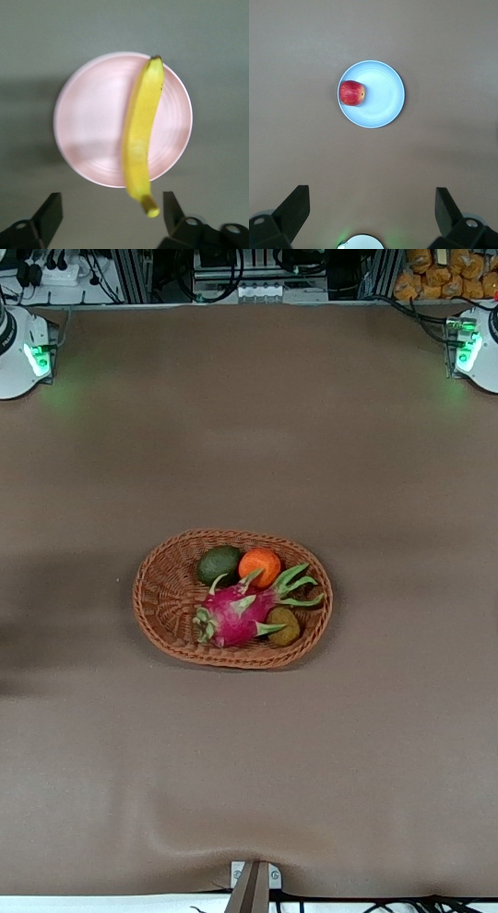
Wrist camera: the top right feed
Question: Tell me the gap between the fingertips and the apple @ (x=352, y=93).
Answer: 45cm

